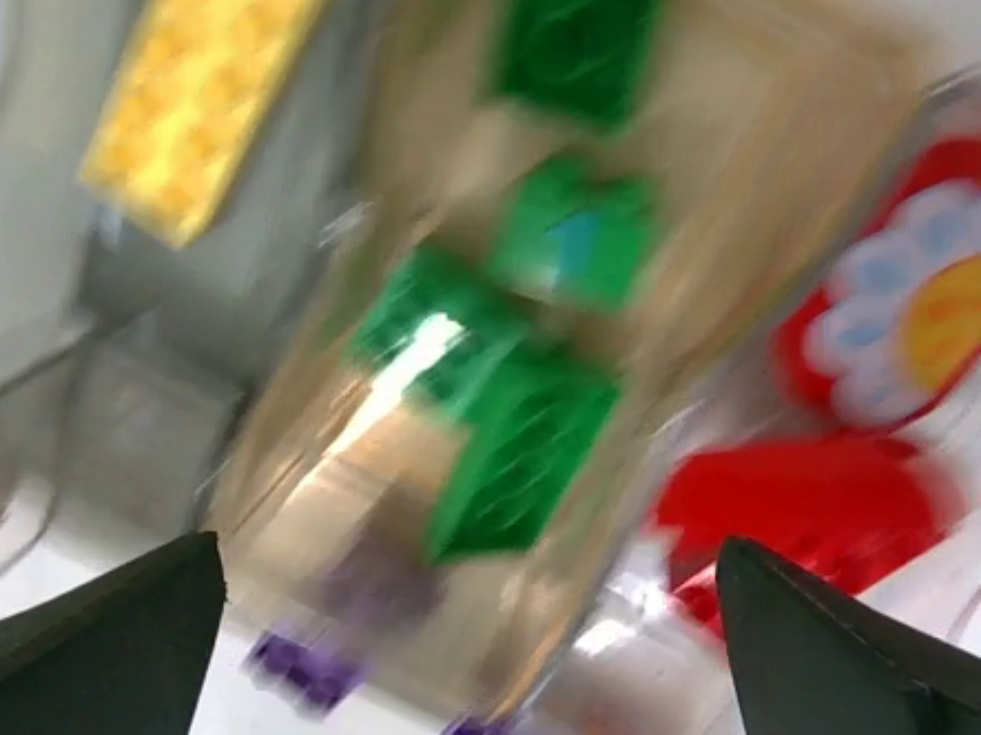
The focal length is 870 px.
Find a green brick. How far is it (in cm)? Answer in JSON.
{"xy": [581, 21], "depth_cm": 17.9}
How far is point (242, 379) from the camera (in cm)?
25.5
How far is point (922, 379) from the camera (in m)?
0.183
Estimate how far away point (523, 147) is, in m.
0.211
